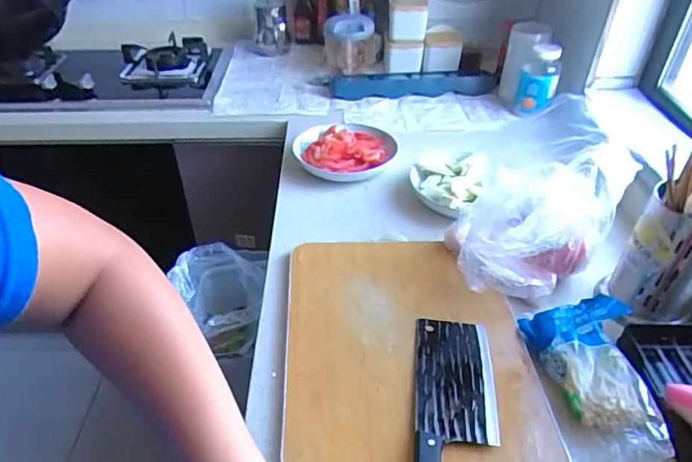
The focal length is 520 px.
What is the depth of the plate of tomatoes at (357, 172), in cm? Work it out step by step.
Edges: (292, 150), (397, 150)
Actual size ≈ 20.5 cm
Size in pixels = 397 − 292 = 105 px
Distance from the camera = focal length × actual size ÷ size in pixels = 520 × 20.5 ÷ 105 = 101.5 cm
